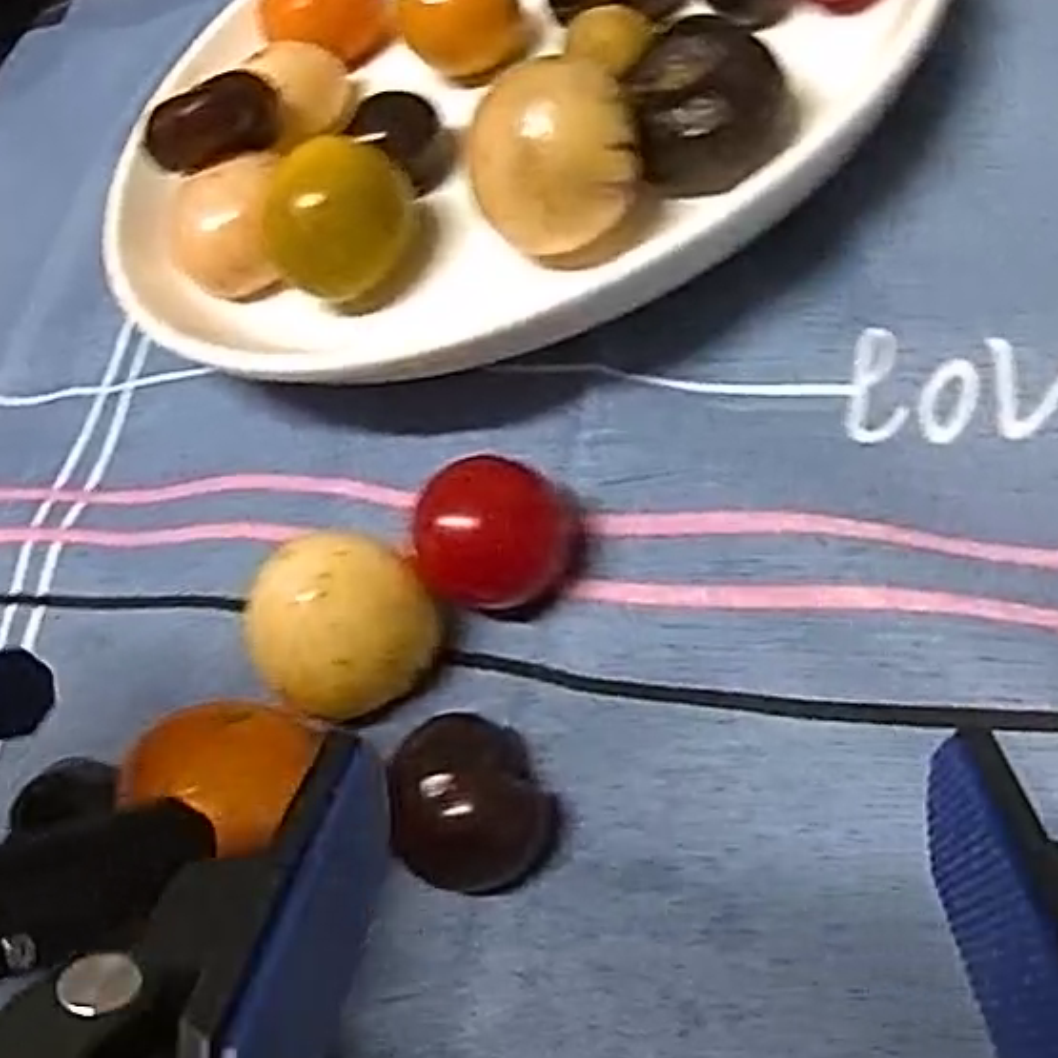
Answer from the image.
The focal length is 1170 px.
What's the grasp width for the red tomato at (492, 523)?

32 millimeters

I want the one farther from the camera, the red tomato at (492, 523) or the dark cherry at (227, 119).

the dark cherry

